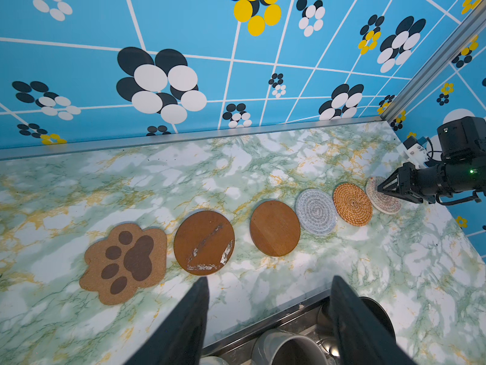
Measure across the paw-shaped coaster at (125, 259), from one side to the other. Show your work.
Real span: about 10.0 cm
Edges: (109, 234), (137, 287)
Span in pixels = sqrt((137 - 109)^2 + (287 - 234)^2) = 60 px
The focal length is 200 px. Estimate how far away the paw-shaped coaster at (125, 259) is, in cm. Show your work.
Depth = focal length * real span / span in pixels = 200 * 10.0 / 60 = 33.3 cm
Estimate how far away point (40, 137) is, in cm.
41.2
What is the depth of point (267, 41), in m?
0.411
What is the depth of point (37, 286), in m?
0.305
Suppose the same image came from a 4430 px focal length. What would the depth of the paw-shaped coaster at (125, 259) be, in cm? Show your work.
Depth = focal length * real span / span in pixels = 4430 * 10.0 / 60 = 738.3 cm
